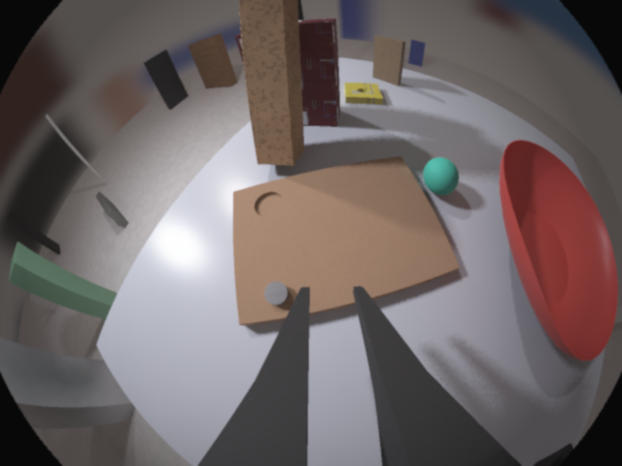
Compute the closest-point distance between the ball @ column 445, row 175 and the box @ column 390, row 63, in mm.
roughly 251 mm
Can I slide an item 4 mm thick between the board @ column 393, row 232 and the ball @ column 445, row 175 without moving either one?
yes
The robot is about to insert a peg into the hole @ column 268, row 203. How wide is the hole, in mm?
roughly 29 mm
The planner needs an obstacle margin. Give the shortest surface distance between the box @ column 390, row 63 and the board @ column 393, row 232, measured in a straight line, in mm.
roughly 240 mm
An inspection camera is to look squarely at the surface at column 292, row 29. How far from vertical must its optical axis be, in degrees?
roughly 90 degrees
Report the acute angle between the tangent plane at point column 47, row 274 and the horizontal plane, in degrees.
roughly 89 degrees
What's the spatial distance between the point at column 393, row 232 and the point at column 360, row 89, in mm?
roughly 277 mm
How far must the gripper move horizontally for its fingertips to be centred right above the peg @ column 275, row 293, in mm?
roughly 43 mm
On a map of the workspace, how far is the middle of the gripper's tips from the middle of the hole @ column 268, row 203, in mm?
roughly 111 mm
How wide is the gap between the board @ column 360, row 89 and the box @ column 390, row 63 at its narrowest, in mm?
roughly 51 mm
